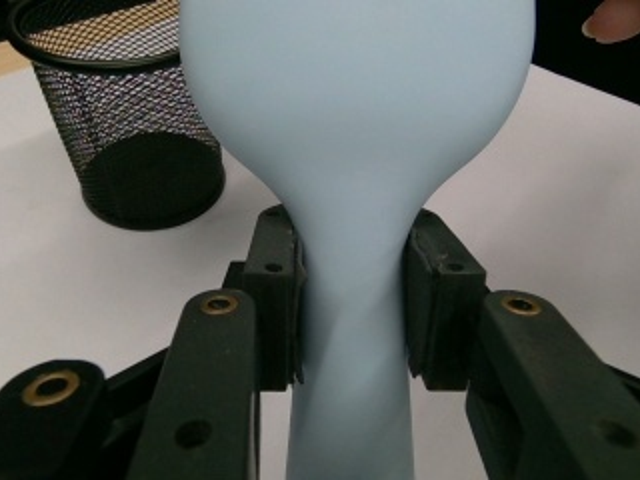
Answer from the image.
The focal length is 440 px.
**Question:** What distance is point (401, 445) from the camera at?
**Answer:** 96 mm.

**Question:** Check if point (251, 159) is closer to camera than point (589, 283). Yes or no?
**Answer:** Yes.

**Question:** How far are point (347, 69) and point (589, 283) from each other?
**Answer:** 232 mm.

